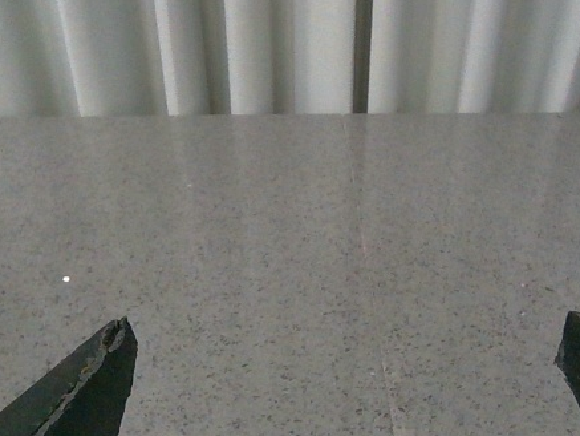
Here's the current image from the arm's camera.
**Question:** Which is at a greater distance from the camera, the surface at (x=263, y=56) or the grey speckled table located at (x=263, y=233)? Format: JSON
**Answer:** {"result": "surface at (x=263, y=56)"}

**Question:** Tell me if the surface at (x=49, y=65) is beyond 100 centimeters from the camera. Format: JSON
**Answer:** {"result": false}

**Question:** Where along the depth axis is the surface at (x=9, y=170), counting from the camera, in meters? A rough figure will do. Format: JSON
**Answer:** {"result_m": 0.55}

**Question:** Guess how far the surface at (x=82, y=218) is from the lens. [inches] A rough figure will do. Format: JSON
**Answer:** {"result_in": 18}

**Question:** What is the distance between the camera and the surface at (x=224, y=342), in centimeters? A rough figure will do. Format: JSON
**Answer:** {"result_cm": 33}

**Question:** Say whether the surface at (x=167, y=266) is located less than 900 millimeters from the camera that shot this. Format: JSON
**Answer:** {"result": true}

